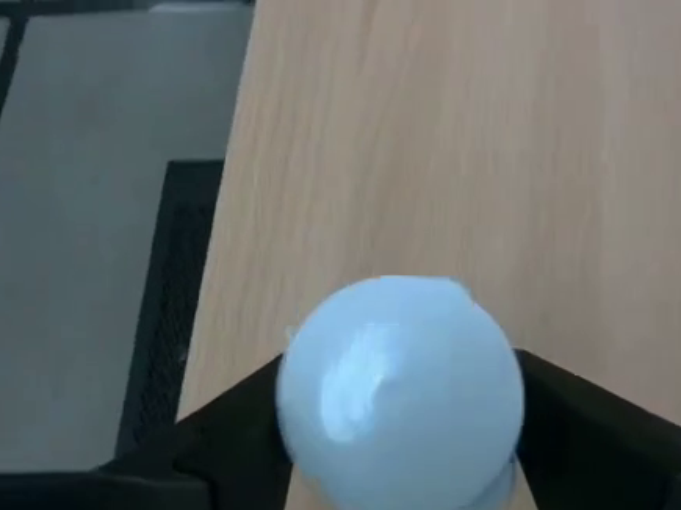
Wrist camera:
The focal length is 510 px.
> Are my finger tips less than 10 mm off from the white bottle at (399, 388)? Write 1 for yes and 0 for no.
0
